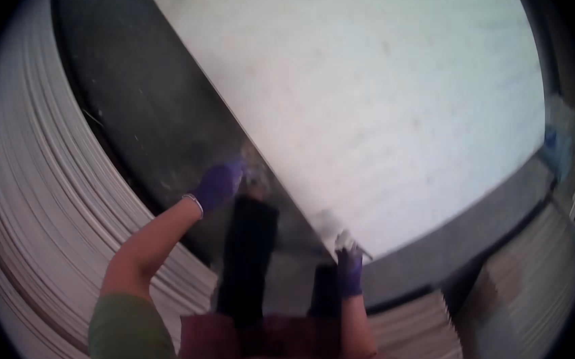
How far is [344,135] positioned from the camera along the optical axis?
46.1cm

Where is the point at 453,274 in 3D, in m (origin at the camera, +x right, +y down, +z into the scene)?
(1.288, 0.729, 1.095)

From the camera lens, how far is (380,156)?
0.480 m

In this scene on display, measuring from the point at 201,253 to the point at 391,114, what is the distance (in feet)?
3.619

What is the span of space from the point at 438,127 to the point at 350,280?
45.7 cm

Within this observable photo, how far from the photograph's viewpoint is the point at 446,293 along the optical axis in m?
1.093

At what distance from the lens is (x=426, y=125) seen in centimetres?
43.2

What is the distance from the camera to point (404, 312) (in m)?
1.099

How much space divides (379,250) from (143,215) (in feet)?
3.085

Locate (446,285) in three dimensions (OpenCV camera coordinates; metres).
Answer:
(1.243, 0.825, 1.109)

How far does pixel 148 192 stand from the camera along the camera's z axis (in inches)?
34.78

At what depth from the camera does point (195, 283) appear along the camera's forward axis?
83.7 cm

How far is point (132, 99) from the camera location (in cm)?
65.8

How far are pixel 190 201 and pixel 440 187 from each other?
2.248 feet

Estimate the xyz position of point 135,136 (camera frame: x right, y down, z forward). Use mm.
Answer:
(-698, -200, 754)

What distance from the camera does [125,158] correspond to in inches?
30.77
